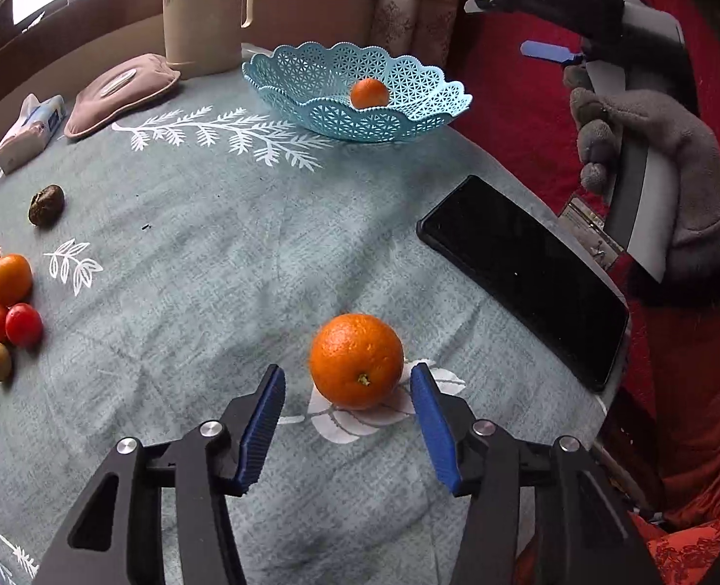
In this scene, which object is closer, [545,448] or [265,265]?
[545,448]

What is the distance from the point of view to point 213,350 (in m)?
0.127

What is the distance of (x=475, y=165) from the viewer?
0.241 meters

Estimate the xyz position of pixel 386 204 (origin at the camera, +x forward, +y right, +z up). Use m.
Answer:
(0.196, 0.018, 0.060)

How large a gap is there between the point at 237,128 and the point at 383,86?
0.148 m

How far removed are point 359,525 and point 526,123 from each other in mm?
1037

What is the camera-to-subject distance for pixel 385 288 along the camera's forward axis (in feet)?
0.528

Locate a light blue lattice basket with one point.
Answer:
(414, 113)

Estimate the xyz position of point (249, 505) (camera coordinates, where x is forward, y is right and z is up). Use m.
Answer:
(0.095, -0.045, -0.088)

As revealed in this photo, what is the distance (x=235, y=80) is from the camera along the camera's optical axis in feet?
0.966

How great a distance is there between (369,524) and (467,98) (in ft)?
1.066

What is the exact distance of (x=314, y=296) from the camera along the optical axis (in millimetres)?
151

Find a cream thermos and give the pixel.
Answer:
(201, 20)

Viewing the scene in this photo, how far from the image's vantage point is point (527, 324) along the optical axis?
0.159 metres

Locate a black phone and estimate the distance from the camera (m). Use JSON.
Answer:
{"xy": [521, 279], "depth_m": 0.167}

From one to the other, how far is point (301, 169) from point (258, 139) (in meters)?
0.062

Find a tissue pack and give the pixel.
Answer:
(30,127)

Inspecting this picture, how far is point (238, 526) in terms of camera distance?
0.088 metres

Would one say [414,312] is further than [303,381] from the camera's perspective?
Yes

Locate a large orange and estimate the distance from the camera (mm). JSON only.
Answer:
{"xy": [357, 359], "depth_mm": 109}

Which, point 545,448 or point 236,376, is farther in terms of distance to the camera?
point 236,376

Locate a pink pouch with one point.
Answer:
(120, 93)

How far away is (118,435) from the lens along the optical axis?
0.094m
